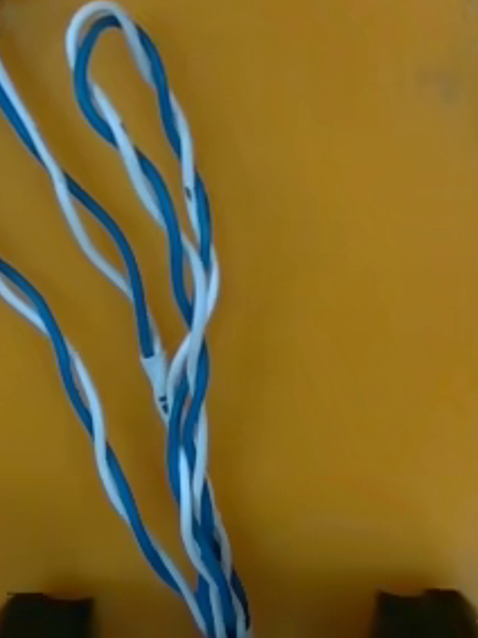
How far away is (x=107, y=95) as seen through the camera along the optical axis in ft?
0.29

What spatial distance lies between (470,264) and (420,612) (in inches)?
1.49

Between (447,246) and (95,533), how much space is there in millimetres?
52

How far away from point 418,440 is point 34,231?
0.05 meters

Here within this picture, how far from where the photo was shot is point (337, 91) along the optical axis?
0.09 metres

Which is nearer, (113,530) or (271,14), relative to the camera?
(271,14)

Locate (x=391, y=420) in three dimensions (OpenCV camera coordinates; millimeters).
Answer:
(17, 11, 102)

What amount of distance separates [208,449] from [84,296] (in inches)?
0.85

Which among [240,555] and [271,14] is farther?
[240,555]

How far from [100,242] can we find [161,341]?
0.041ft

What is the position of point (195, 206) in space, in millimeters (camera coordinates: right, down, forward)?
(-5, -12, 91)

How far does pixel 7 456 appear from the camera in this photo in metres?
0.10

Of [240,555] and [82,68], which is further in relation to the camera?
[240,555]

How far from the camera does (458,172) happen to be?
0.09m

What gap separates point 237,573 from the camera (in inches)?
4.28

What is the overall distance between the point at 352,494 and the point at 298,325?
0.84 inches

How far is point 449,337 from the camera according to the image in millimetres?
98

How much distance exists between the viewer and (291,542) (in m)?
0.11

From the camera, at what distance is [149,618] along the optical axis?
112 millimetres

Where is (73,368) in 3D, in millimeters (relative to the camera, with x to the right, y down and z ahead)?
(-18, 5, 99)

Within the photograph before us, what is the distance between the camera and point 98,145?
0.298 ft
